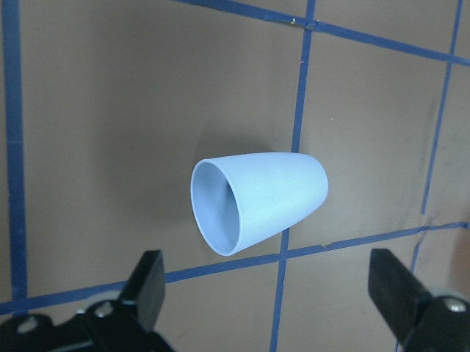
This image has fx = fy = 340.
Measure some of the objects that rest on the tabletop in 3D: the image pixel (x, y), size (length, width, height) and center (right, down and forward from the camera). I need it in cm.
1. light blue plastic cup: [239, 202], [11.1, 7.1, 7.9], [1.9, 0.6, 29.1] cm

